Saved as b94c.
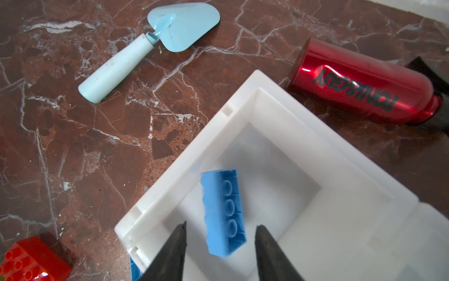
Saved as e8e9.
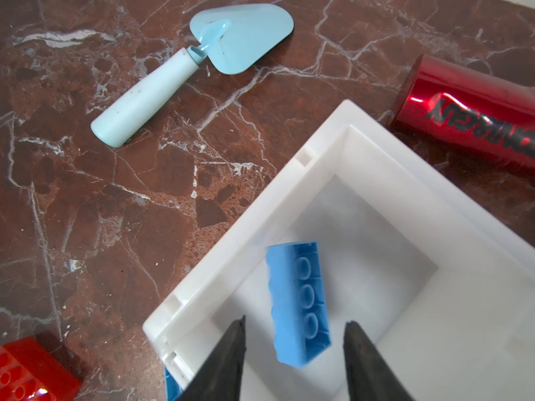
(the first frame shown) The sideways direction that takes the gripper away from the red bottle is left.
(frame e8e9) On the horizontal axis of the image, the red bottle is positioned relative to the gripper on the right.
